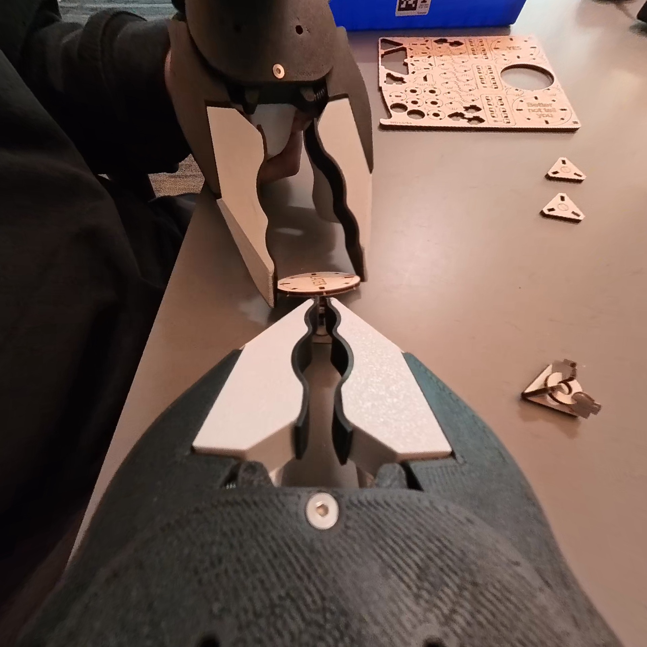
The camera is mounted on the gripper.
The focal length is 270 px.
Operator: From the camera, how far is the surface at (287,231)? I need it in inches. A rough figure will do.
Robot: 8 inches
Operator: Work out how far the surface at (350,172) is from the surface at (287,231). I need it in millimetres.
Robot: 74 millimetres
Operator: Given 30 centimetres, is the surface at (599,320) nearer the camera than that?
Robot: yes
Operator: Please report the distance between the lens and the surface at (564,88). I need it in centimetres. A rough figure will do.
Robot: 29 centimetres
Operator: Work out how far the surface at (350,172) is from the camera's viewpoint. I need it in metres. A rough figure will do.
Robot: 0.16 metres
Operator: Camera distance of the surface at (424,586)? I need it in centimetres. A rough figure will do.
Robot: 4 centimetres
